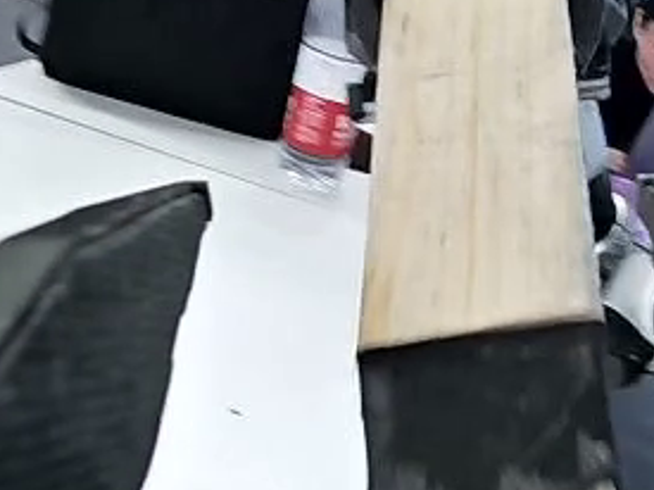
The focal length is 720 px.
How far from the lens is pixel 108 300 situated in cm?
8.0

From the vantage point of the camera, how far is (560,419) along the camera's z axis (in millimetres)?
104

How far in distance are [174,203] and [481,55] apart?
0.069 m

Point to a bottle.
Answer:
[324, 58]

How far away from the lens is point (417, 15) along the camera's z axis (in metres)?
0.146

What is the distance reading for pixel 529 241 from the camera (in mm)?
113

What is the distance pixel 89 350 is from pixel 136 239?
15 millimetres

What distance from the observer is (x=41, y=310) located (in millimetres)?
70

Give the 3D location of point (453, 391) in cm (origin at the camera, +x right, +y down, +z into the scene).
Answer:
(1.9, 2.2, 10.9)

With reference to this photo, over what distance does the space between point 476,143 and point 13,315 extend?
3.19 inches

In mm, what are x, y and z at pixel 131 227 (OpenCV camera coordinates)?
(-21, -2, 87)

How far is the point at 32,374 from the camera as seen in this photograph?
2.70 inches

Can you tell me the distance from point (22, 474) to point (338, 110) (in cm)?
74.8

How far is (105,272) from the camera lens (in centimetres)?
8.0

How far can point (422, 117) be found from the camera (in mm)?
133
